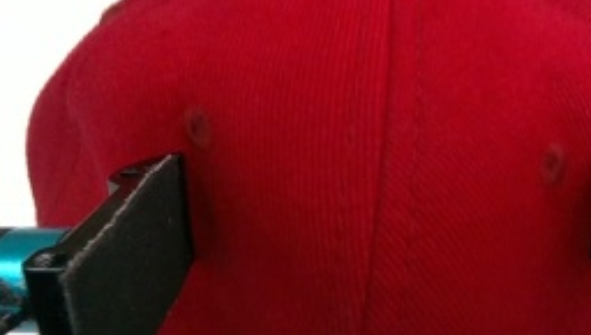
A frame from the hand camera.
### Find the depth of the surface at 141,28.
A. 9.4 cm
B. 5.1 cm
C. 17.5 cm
A. 9.4 cm

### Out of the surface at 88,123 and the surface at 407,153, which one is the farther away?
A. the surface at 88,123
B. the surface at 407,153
A. the surface at 88,123

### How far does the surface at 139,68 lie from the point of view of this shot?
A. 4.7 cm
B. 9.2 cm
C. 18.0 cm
B. 9.2 cm

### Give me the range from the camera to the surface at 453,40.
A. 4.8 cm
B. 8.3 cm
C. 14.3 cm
B. 8.3 cm

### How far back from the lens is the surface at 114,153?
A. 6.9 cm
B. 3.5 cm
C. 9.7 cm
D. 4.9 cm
C. 9.7 cm

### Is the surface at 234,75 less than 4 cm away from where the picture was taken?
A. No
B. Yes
A. No

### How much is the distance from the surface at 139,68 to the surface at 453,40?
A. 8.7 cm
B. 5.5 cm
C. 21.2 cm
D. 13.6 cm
B. 5.5 cm

